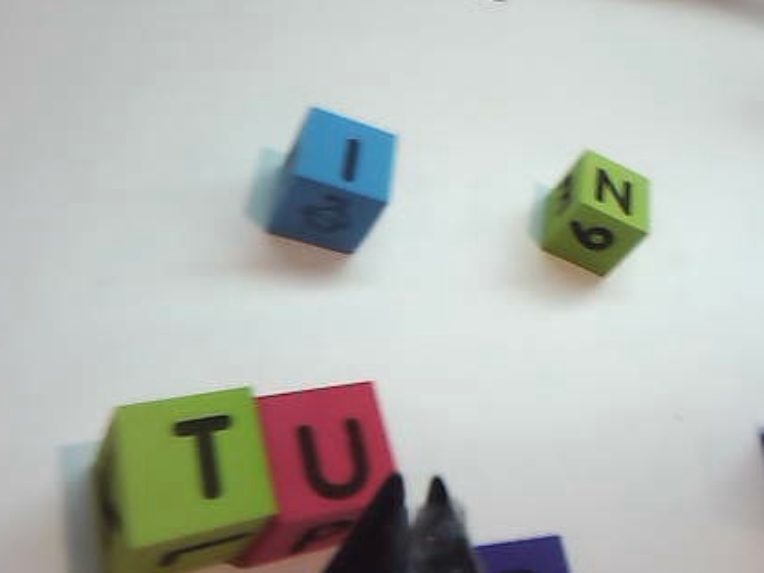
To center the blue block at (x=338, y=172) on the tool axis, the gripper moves 7.3 cm left and 12.3 cm down.
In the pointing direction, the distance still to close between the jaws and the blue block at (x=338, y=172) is 30.4 cm.
